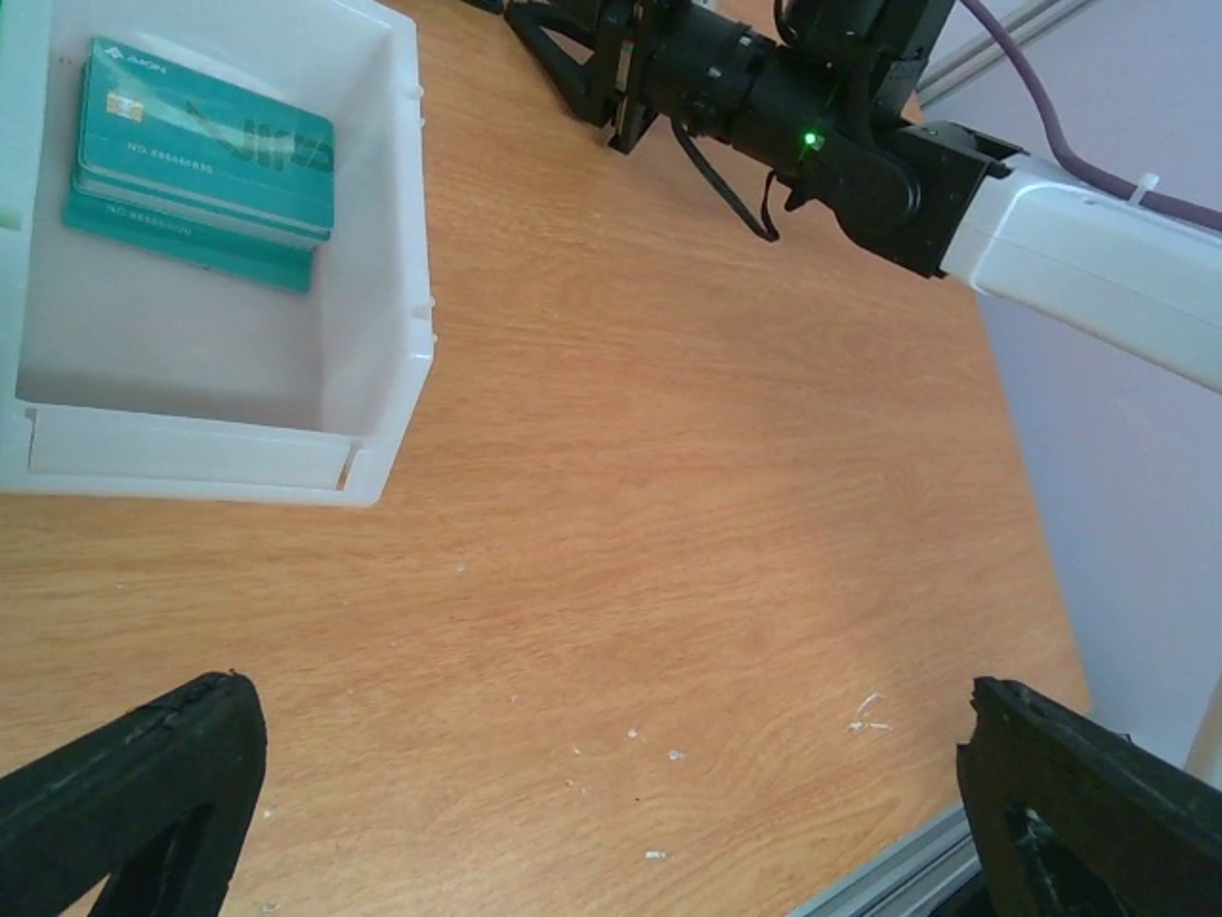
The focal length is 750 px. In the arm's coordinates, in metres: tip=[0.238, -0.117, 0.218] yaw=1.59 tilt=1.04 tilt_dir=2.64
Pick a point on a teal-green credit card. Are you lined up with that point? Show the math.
Teal-green credit card: pixel (176, 132)
Going straight down, the gripper lands at: (204, 736)
Offset right in the picture ≈ -0.057 m
Offset up in the picture ≈ 0.207 m
Picture right, in the arm's axes = (cos(yaw), sin(yaw)) = (cos(1.59), sin(1.59)) = (-0.019, 1.000)
Picture up, in the arm's axes = (-sin(yaw), cos(yaw)) = (-1.000, -0.019)
Move = offset right · picture right + offset up · picture up = -0.057 · (-0.019, 1.000) + 0.207 · (-1.000, -0.019) = (-0.206, -0.061) m
Goal = tip + move = (0.238, -0.117) + (-0.206, -0.061) = (0.032, -0.178) m
Distance to move = √((-0.206)² + (-0.061)²) = 0.215 m
Lined up (within 0.02 m)? 0.215 ≥ 0.02, so no
